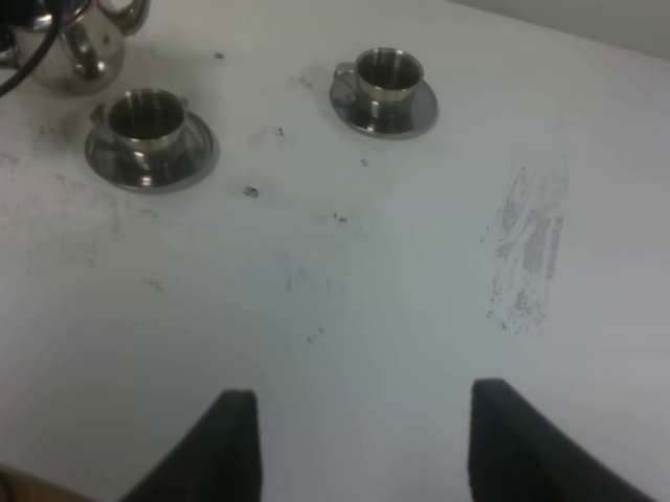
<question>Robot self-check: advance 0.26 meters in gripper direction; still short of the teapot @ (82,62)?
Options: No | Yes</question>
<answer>Yes</answer>
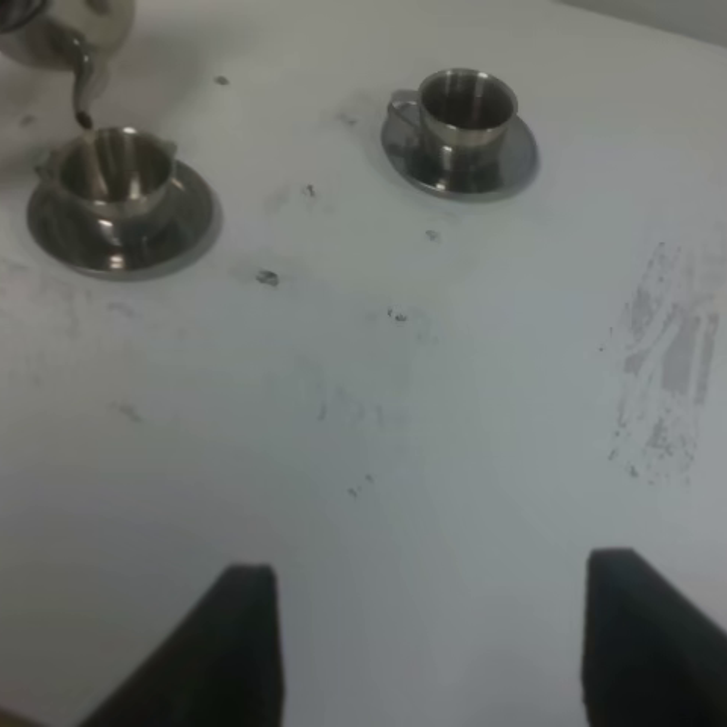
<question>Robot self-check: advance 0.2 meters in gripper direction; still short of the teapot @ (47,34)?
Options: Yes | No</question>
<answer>Yes</answer>
